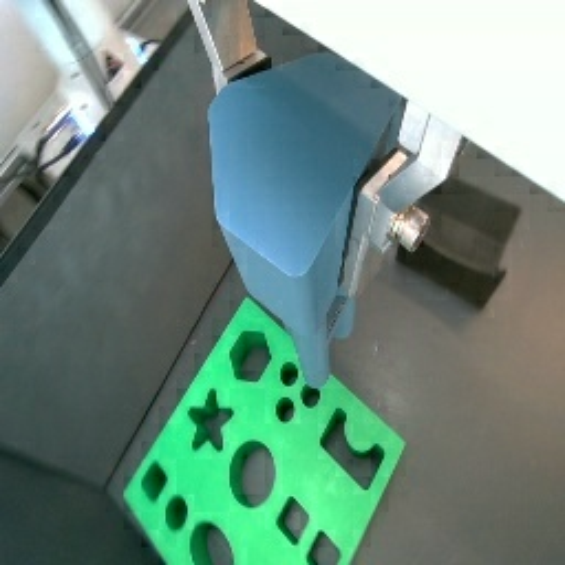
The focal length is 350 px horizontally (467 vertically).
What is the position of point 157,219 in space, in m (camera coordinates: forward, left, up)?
(0.473, 0.162, 0.067)

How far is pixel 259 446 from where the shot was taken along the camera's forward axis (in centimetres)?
42.7

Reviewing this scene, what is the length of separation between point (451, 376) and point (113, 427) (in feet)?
1.436

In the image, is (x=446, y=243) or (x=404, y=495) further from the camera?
(x=446, y=243)

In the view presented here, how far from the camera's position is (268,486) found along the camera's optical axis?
0.419 metres

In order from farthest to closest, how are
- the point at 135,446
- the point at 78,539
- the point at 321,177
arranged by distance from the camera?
the point at 135,446
the point at 78,539
the point at 321,177

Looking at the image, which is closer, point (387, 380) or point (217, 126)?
point (217, 126)

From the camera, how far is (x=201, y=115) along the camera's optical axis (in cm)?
49.5

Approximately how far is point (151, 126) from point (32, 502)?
36.3cm

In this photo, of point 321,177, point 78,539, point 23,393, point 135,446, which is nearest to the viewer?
point 321,177

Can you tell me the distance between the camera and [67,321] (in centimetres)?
42.3

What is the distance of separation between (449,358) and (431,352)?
2.1 centimetres

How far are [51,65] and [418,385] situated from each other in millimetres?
894

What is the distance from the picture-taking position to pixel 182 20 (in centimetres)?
50.4

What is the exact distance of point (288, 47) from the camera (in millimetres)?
555

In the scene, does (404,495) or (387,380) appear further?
(387,380)

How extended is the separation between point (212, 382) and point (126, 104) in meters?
0.296

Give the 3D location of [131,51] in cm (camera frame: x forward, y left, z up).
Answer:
(59.3, 25.0, 30.3)

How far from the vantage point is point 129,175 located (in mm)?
451

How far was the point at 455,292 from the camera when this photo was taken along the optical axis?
17.82 inches

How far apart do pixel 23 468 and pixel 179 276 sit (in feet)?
0.824

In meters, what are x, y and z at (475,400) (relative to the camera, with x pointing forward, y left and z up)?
(0.410, -0.239, -0.104)

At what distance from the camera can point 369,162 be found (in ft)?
0.400
